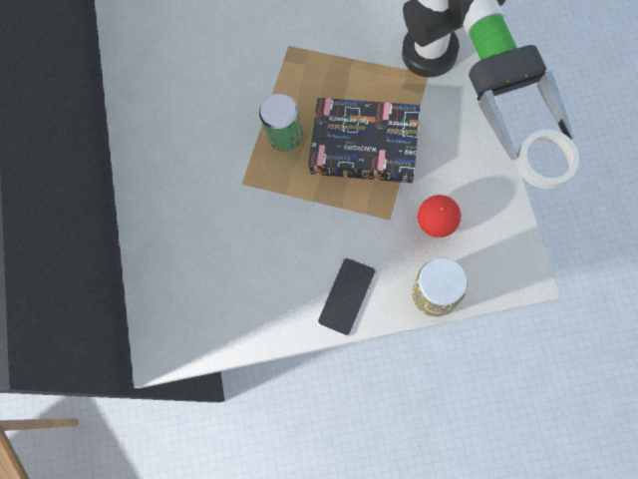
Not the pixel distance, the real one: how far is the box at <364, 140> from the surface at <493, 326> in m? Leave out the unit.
0.999
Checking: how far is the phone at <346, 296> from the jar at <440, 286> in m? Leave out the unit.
0.197
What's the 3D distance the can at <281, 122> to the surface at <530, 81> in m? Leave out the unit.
0.448
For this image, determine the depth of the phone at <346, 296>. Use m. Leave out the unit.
1.098
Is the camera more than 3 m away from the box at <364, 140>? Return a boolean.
False
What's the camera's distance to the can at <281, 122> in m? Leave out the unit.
1.096
